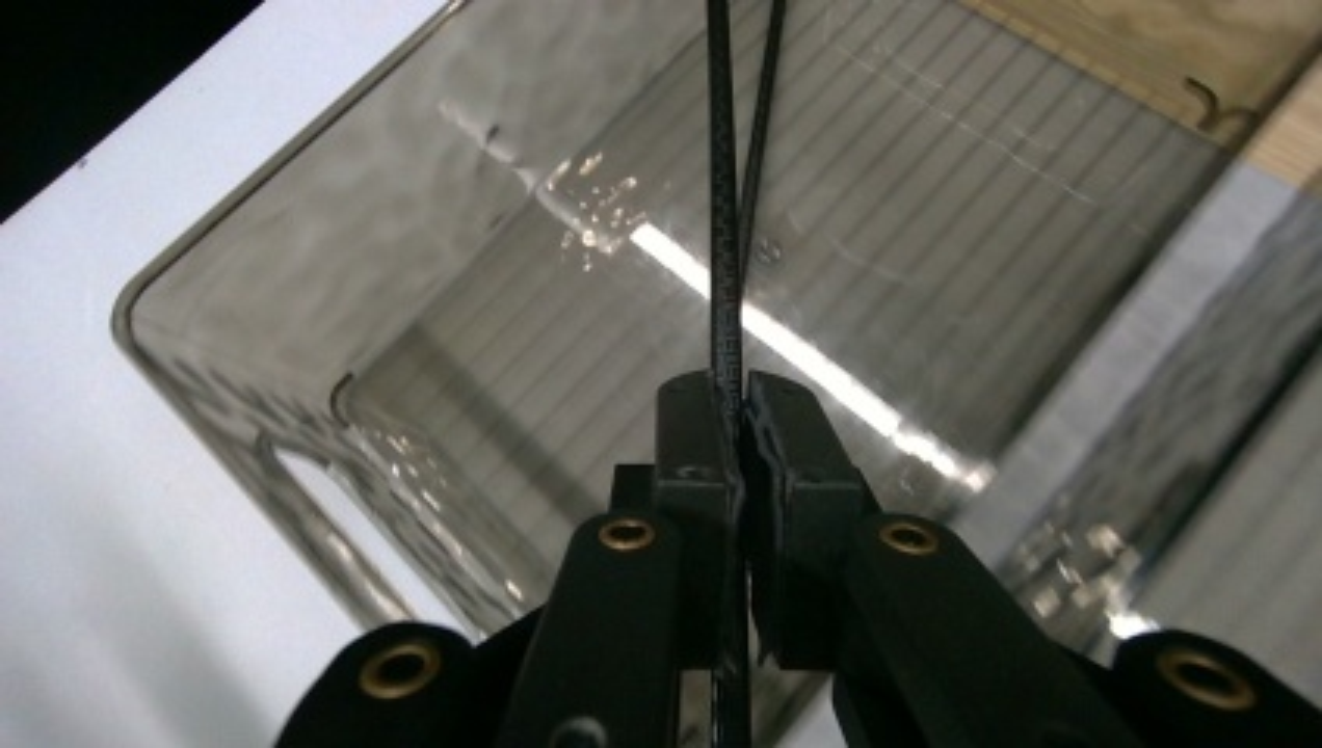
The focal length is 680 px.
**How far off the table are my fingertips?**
I'd estimate 8.6 centimetres.

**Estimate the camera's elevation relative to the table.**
The camera is at 19.6 centimetres.

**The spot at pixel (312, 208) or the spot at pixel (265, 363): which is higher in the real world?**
It's the spot at pixel (312, 208).

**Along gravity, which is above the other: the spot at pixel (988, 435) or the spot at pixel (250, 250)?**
The spot at pixel (250, 250) is higher.

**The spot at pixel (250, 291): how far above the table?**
It's 5.6 centimetres up.

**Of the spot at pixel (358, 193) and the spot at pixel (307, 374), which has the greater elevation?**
The spot at pixel (358, 193) is higher.

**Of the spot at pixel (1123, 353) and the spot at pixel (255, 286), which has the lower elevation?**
It's the spot at pixel (1123, 353).

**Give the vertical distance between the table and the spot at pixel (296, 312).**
It's 3.9 centimetres up.

